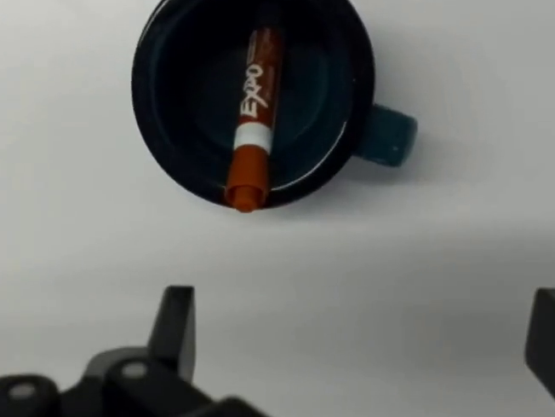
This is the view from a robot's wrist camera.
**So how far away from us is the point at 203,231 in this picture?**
14.7 inches from the camera.

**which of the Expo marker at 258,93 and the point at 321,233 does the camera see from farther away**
The point at 321,233, it's more distant.

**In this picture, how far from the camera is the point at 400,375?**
The point at 400,375 sits about 15.7 inches away.

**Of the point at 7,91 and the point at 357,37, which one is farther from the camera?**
Probably the point at 7,91.

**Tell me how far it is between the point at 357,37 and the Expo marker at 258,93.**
It comes to 2.0 inches.

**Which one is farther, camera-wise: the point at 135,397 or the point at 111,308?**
The point at 111,308 is further.

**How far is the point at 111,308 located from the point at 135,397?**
Close to 11.5 inches.

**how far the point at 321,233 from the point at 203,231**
~2.8 inches

